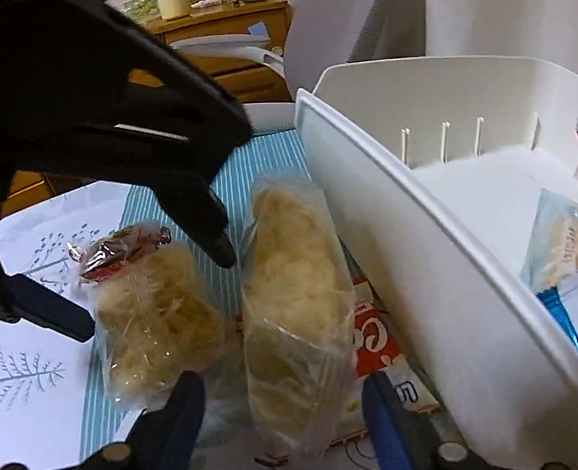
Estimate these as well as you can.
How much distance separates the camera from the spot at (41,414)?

153 mm.

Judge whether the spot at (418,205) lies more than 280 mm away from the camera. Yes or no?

No.

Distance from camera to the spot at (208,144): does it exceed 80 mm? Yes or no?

Yes.

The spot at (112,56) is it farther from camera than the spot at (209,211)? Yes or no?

No.

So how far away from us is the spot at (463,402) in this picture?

118 mm.

